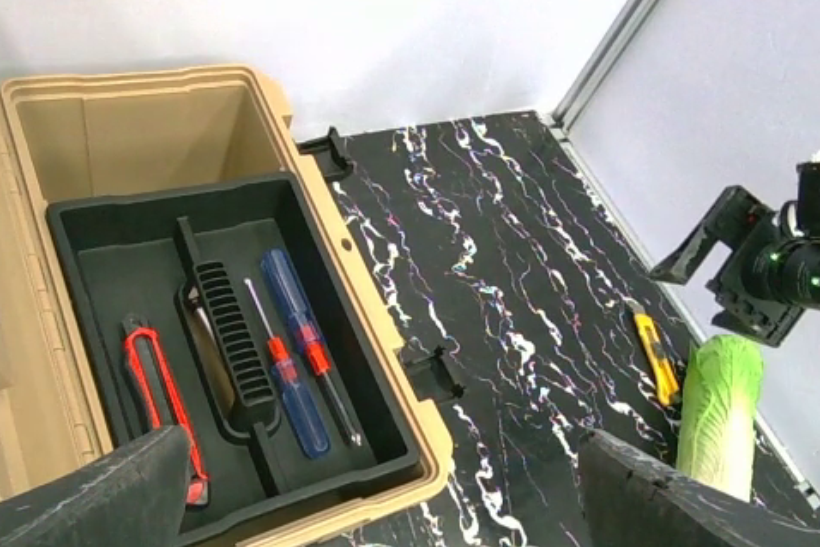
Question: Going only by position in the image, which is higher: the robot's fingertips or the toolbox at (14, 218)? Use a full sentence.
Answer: In the image, the toolbox at (14, 218) appears higher than the robot's fingertips.

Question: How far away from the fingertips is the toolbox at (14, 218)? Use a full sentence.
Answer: Distance from the claw tips to the toolbox is estimated at 43.3cm.

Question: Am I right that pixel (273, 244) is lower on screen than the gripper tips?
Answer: No.

